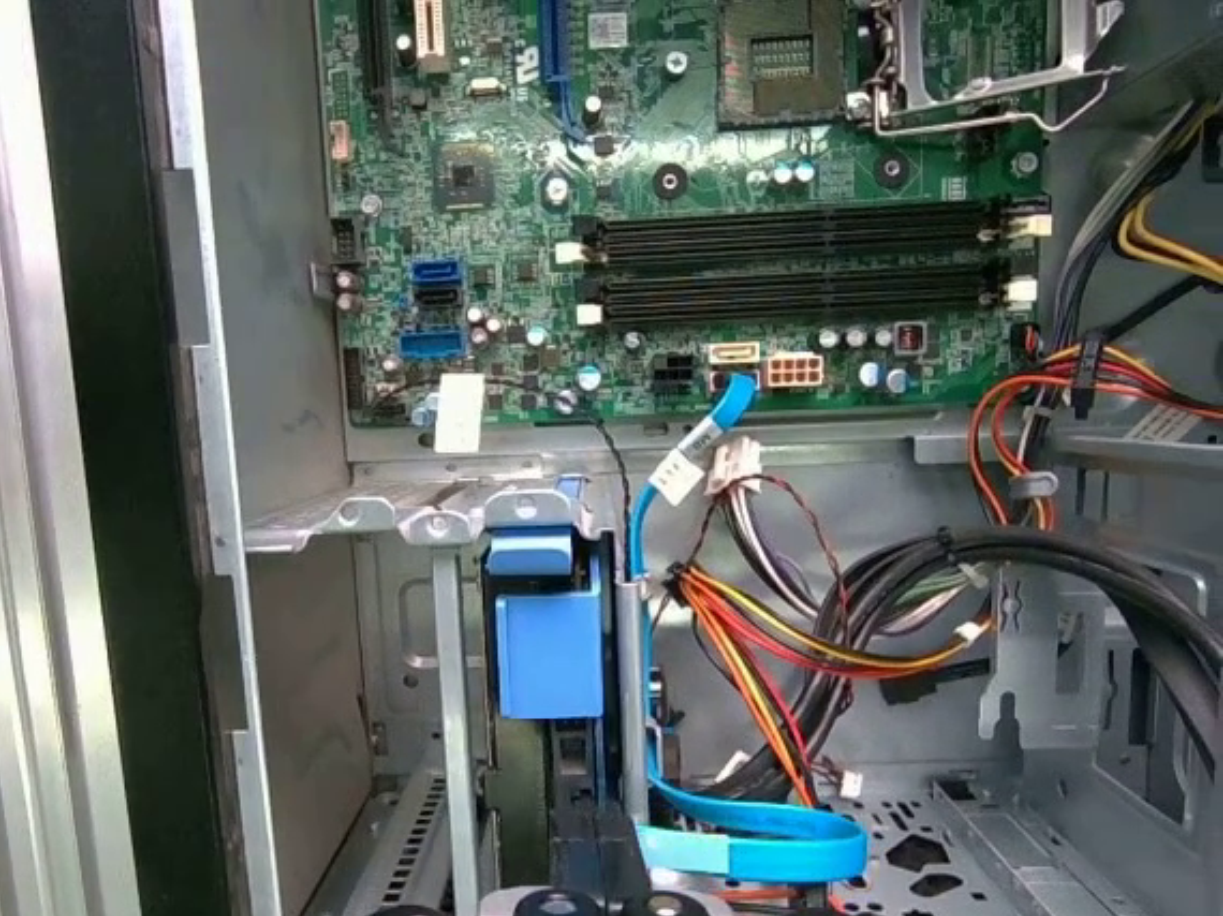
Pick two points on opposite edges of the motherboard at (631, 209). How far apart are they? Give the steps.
Physical span: about 23.7 cm
Endpoints: (331, 212), (1041, 205)
Span in pixels = sqrt((1041 - 331)^2 + (212 - 205)^2) = 710 px
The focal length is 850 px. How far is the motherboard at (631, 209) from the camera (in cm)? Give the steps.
Depth = focal length * physical span / span in pixels = 850 * 23.7 / 710 = 28.4 cm
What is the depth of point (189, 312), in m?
0.158
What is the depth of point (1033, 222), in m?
0.266
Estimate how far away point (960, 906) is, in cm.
25.6
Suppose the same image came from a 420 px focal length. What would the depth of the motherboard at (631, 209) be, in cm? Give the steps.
Depth = focal length * physical span / span in pixels = 420 * 23.7 / 710 = 14.0 cm
